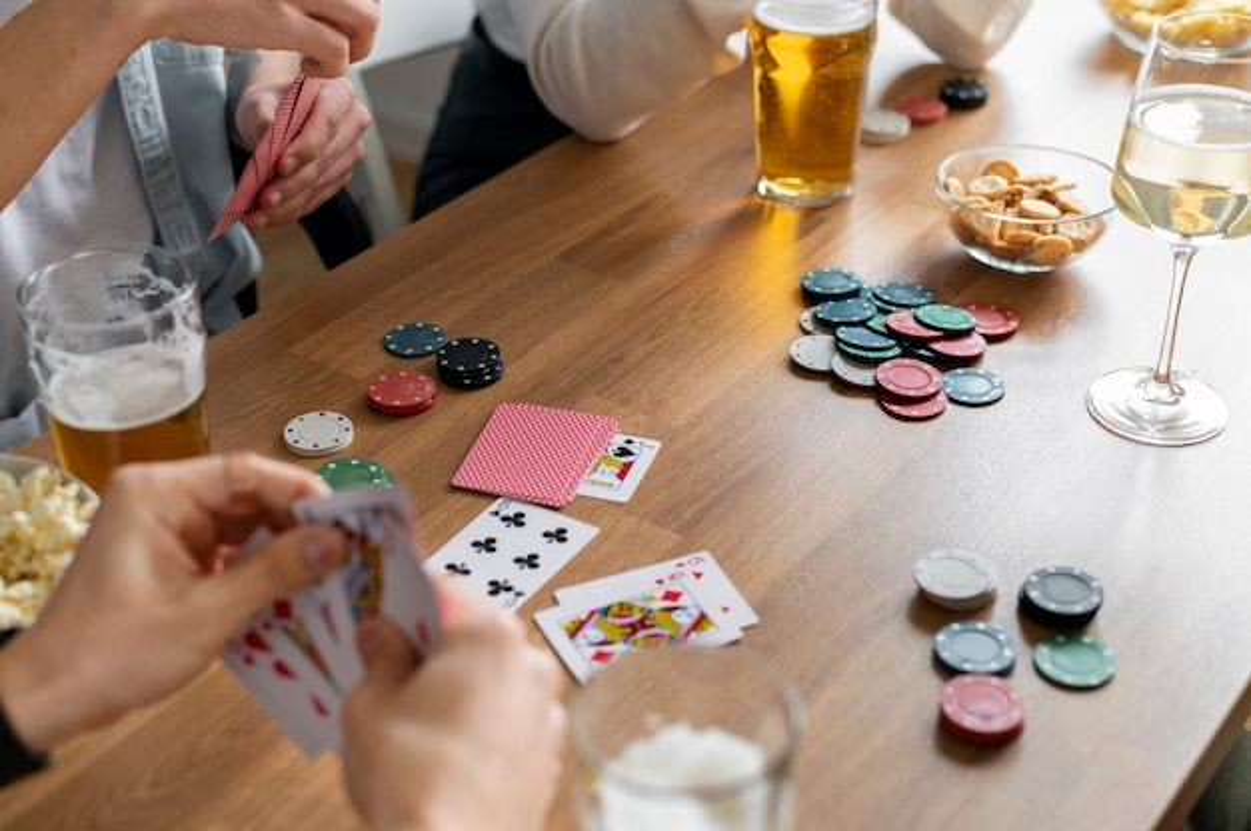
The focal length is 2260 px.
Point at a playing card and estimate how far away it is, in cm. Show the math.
Pixel: (630, 628)
Endpoints: (546, 638), (740, 630)
Size in pixels = sqrt((740 - 546)**2 + (638 - 630)**2) = 194 px
True size ~ 9.6 cm
Distance = focal length * true size / size in pixels = 2260 * 9.6 / 194 = 111.8 cm
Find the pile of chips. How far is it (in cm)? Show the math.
Pixel: (900, 342)
Endpoints: (802, 314), (1002, 380)
Size in pixels = sqrt((1002 - 802)**2 + (380 - 314)**2) = 211 px
True size ~ 12.3 cm
Distance = focal length * true size / size in pixels = 2260 * 12.3 / 211 = 131.7 cm
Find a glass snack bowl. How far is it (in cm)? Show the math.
Pixel: (1026, 204)
Endpoints: (938, 194), (1112, 212)
Size in pixels = sqrt((1112 - 938)**2 + (212 - 194)**2) = 175 px
True size ~ 10.9 cm
Distance = focal length * true size / size in pixels = 2260 * 10.9 / 175 = 140.8 cm
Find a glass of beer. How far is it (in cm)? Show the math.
Pixel: (118, 356)
Endpoints: (100, 248), (134, 460)
Size in pixels = sqrt((134 - 100)**2 + (460 - 248)**2) = 215 px
True size ~ 10.9 cm
Distance = focal length * true size / size in pixels = 2260 * 10.9 / 215 = 114.6 cm
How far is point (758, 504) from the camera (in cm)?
119.9
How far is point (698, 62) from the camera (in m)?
1.542
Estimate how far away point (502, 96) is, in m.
1.786
